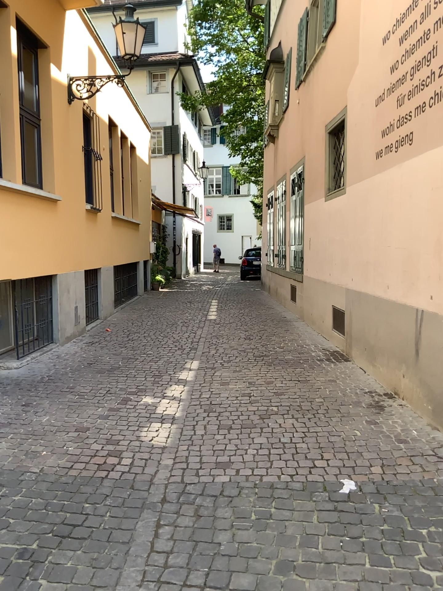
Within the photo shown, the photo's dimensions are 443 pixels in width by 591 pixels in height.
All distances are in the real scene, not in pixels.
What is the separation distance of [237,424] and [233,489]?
3.53 ft

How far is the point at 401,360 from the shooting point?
4543mm

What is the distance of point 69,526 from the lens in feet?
8.61

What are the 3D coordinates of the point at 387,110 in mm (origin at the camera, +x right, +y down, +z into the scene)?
(1576, -1744, 4691)

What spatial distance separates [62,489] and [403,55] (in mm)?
4408

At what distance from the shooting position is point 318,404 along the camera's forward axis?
453 cm

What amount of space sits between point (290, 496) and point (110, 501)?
107 cm

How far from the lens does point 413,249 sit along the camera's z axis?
4312 millimetres

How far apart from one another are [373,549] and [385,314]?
111 inches

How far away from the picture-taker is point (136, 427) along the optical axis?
405 centimetres

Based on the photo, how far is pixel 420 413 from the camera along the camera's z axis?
165 inches

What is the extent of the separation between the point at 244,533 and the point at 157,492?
0.68 m

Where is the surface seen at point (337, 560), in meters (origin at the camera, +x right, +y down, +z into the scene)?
(0.54, 1.27, 2.33)

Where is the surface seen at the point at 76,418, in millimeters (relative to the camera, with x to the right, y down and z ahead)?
(-1250, 1060, 4203)

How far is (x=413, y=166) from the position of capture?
428 centimetres

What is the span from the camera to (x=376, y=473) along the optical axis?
3170mm

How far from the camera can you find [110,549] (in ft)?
8.01
